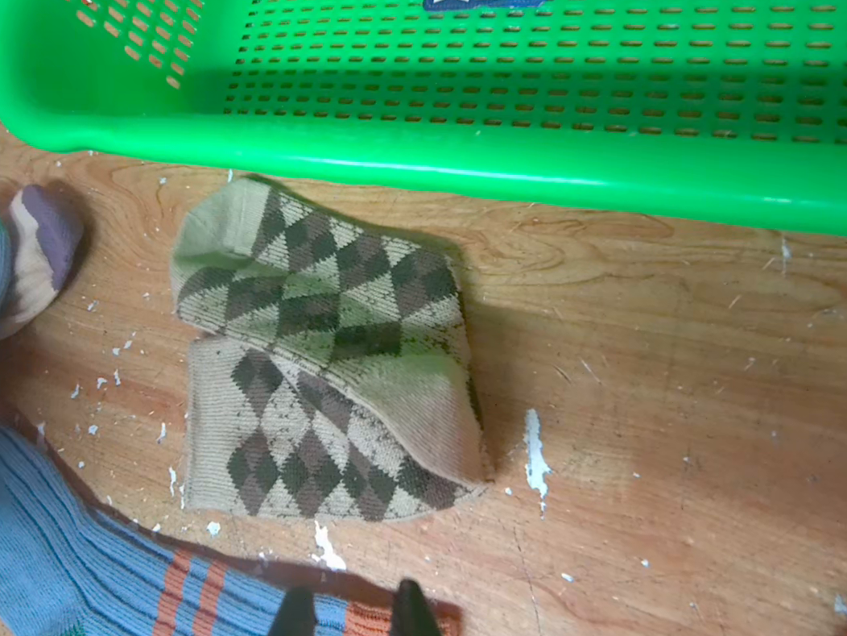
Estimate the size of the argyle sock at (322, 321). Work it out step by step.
Physical size ≈ 12.9 cm
Edges: (314, 207), (338, 516)
Size in pixels = sqrt((338 - 314)^2 + (516 - 207)^2) = 310 px
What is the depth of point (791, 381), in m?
0.174
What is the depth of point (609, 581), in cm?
18.1
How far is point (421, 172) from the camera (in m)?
0.133
